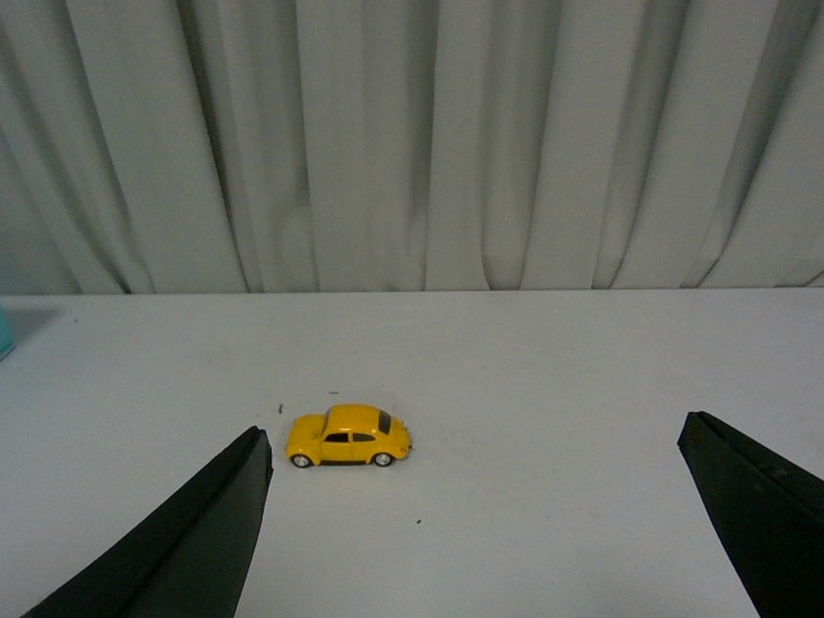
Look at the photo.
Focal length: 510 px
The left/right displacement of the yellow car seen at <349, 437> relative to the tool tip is 2.3 inches to the left.
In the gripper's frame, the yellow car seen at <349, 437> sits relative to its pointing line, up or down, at 8.4 inches down.
